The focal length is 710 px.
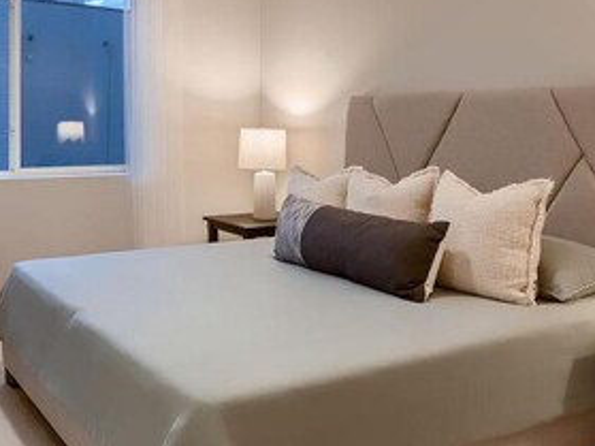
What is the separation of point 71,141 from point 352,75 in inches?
72.8

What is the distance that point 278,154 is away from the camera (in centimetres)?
451

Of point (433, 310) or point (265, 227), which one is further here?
point (265, 227)

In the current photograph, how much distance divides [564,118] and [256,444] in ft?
6.43

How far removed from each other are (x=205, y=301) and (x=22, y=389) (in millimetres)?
1105

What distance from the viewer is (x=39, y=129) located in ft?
14.2

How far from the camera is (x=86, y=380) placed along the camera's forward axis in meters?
2.22

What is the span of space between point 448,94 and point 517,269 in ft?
3.72

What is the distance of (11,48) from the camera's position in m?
4.14

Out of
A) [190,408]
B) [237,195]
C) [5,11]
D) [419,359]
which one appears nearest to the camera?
[190,408]

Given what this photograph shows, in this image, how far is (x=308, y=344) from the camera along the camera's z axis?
2.13 metres

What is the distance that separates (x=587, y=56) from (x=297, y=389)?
1.98 meters

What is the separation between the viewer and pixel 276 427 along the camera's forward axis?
71.7 inches

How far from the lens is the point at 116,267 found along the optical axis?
2.98 metres

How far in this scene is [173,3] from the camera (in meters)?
4.42

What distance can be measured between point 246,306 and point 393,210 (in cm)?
89

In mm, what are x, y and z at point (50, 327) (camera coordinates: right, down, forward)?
(-895, 374, 2554)

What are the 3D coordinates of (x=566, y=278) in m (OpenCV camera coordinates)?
(0.92, 0.18, 2.68)

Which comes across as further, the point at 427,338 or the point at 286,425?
the point at 427,338

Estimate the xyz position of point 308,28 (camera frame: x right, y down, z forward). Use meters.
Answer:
(0.07, -1.24, 4.50)

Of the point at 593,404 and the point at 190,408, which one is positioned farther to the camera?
the point at 593,404

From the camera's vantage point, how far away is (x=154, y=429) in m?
1.87

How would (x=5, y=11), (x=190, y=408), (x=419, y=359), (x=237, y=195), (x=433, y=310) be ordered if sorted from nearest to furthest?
(x=190, y=408)
(x=419, y=359)
(x=433, y=310)
(x=5, y=11)
(x=237, y=195)
